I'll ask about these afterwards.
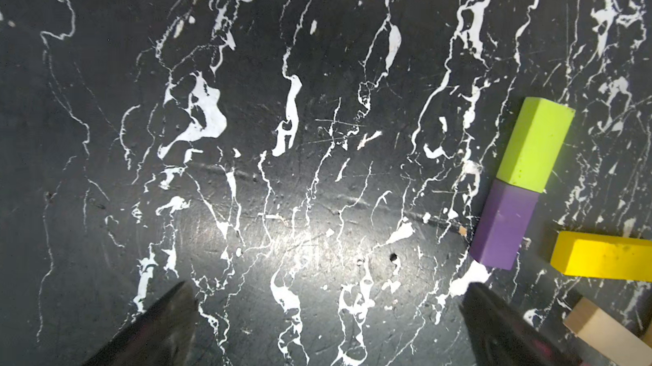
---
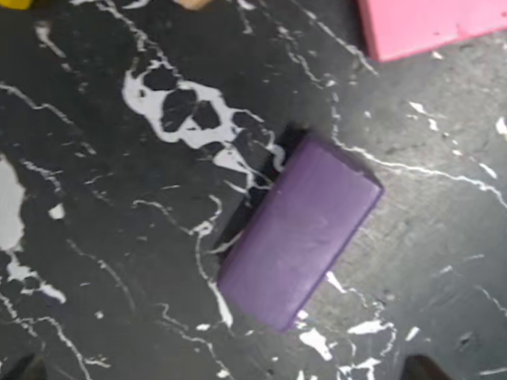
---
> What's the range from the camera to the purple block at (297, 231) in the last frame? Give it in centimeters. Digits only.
15.1
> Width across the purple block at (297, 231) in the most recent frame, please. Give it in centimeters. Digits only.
3.0
